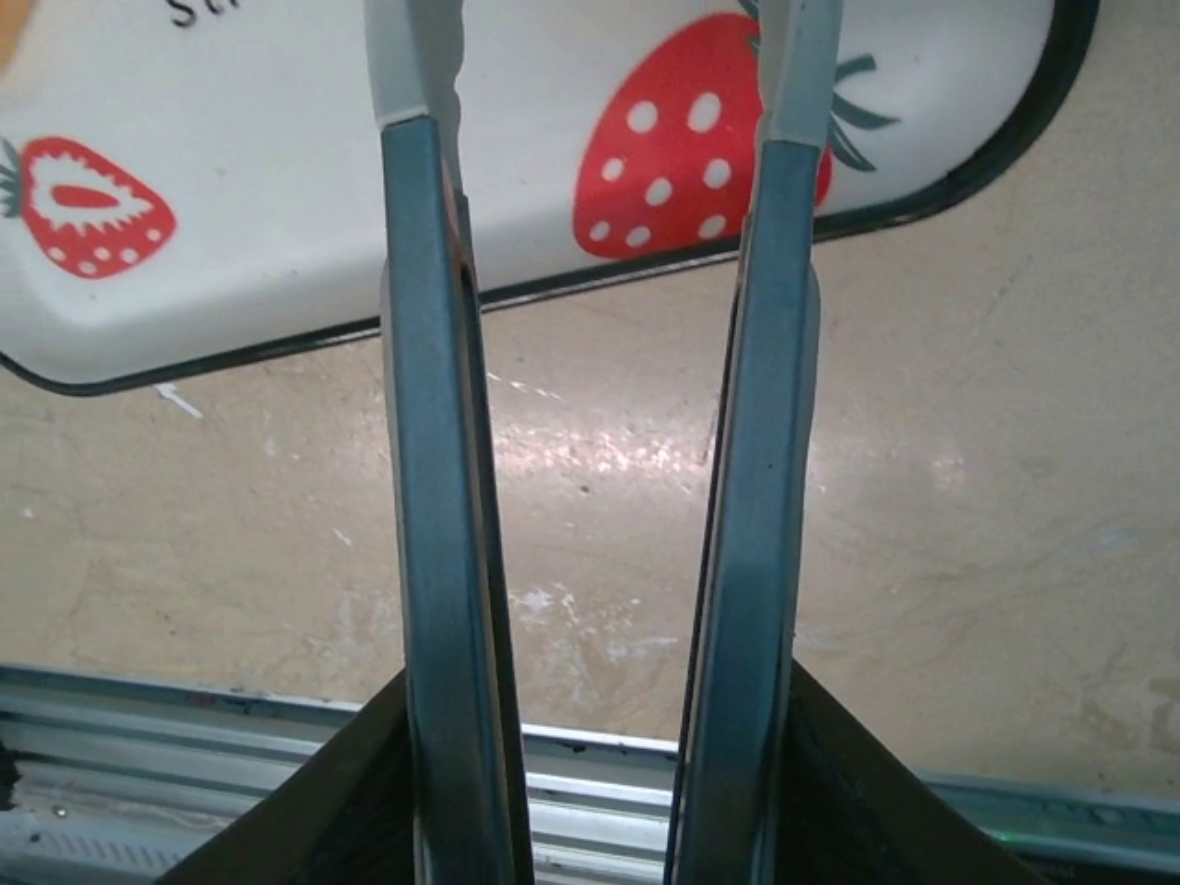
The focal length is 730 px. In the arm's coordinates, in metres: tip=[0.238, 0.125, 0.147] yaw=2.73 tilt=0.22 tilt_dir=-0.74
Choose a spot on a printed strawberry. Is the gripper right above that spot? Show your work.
Printed strawberry: at (93, 216)
Going straight down, the gripper lands at: (695, 360)
Offset right in the image ≈ -0.204 m
Offset up in the image ≈ 0.042 m
Image right, in the arm's axes = (cos(yaw), sin(yaw)) = (cos(2.73), sin(2.73)) = (-0.916, 0.400)
Image up, in the arm's axes = (-sin(yaw), cos(yaw)) = (-0.400, -0.916)
Move = offset right · image right + offset up · image up = -0.204 · (-0.916, 0.400) + 0.042 · (-0.400, -0.916) = (0.170, -0.120) m
New position = tip + move = (0.238, 0.125) + (0.170, -0.120) = (0.408, 0.005) m
Length of the move = √(0.170² + (-0.120)²) = 0.208 m
Lined up (within 0.02 m)? 0.208 ≥ 0.02, so no
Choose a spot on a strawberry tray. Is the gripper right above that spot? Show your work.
Strawberry tray: at (194, 216)
Going straight down, the gripper lands at: (695, 360)
Offset right in the image ≈ -0.165 m
Offset up in the image ≈ 0.043 m
Image right, in the arm's axes = (cos(yaw), sin(yaw)) = (cos(2.73), sin(2.73)) = (-0.916, 0.400)
Image up, in the arm's axes = (-sin(yaw), cos(yaw)) = (-0.400, -0.916)
Move = offset right · image right + offset up · image up = -0.165 · (-0.916, 0.400) + 0.043 · (-0.400, -0.916) = (0.134, -0.105) m
New position = tip + move = (0.238, 0.125) + (0.134, -0.105) = (0.372, 0.020) m
Length of the move = √(0.134² + (-0.105)²) = 0.170 m
Lined up (within 0.02 m)? 0.170 ≥ 0.02, so no
